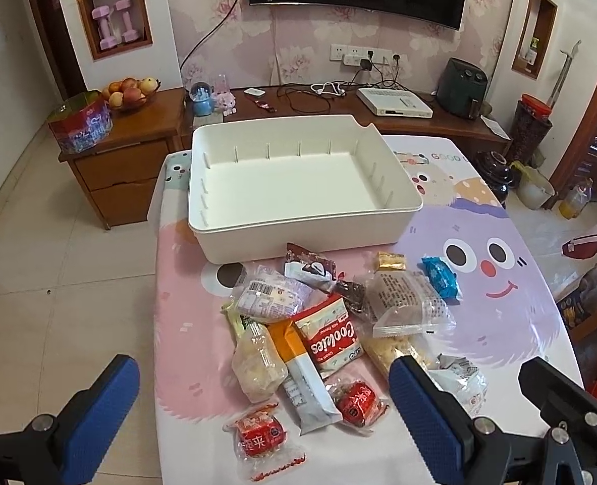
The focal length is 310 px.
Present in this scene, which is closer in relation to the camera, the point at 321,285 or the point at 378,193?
the point at 321,285

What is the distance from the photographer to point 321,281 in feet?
1.311

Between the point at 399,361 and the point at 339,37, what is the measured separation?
1.596 metres

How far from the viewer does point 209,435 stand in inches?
11.29

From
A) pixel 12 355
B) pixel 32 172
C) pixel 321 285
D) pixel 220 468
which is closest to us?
pixel 220 468

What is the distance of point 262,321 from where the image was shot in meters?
0.350

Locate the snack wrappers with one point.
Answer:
(343, 333)

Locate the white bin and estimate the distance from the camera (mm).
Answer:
[293,181], 540 mm

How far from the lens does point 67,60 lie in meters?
1.831

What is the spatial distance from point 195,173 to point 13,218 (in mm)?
1841

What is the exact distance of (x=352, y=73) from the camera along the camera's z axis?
4.797 ft

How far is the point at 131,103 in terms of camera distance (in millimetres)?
1018

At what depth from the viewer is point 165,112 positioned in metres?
1.065

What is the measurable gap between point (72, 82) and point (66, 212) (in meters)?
1.685

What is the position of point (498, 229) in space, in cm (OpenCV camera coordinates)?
(38.9, -3.5, 51.2)

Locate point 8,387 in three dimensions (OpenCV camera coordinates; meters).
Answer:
(-1.195, 0.581, 0.752)

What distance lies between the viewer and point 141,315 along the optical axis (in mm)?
1037

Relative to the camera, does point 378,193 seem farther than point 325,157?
No

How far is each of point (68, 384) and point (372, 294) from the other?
113.3 centimetres
